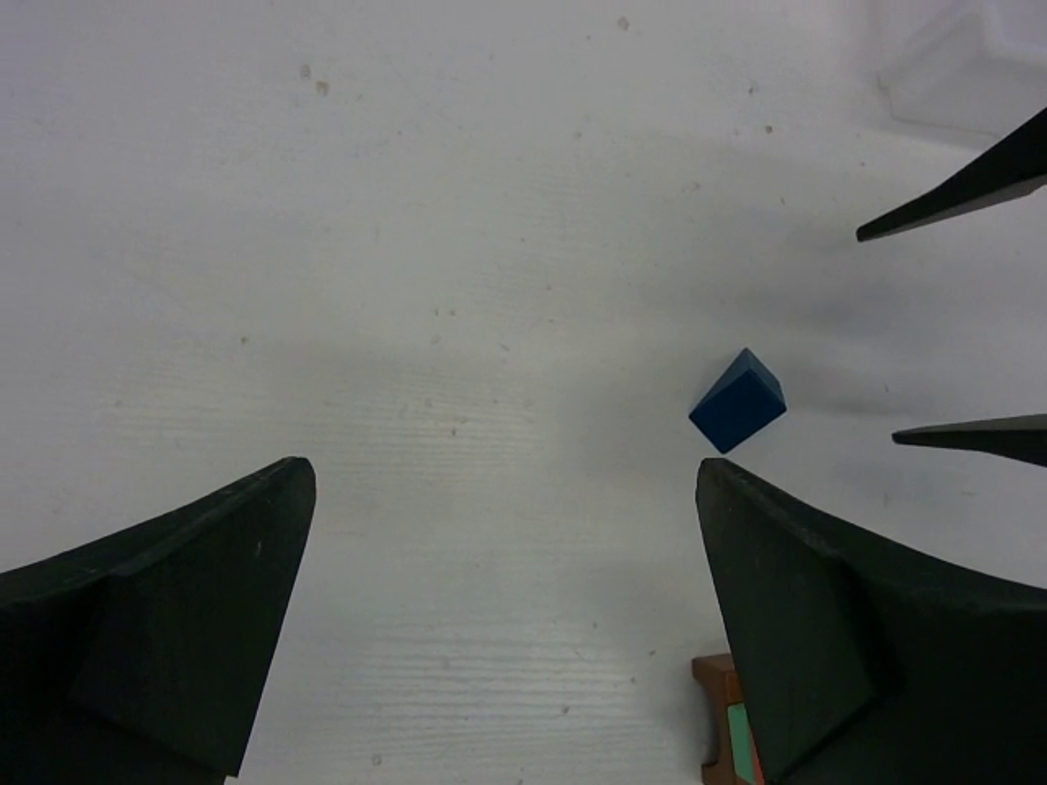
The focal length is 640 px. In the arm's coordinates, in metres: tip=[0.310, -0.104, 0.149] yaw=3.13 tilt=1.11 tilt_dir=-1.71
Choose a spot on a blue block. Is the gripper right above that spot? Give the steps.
Blue block: at (743, 401)
Where the gripper would land: (423, 531)
Gap right in the picture ≈ 0.157 m
Gap up in the picture ≈ 0.067 m
Picture right, in the arm's axes = (cos(yaw), sin(yaw)) = (cos(3.13), sin(3.13)) = (-1.000, 0.012)
Picture up, in the arm's axes = (-sin(yaw), cos(yaw)) = (-0.012, -1.000)
Move = gap right × picture right + gap up × picture up = 0.157 × (-1.000, 0.012) + 0.067 × (-0.012, -1.000) = (-0.158, -0.065) m
Target = tip + move = (0.310, -0.104) + (-0.158, -0.065) = (0.152, -0.169) m
Length of the move = √((-0.158)² + (-0.065)²) = 0.171 m
Lined up (within 0.02 m)? 0.171 ≥ 0.02, so no
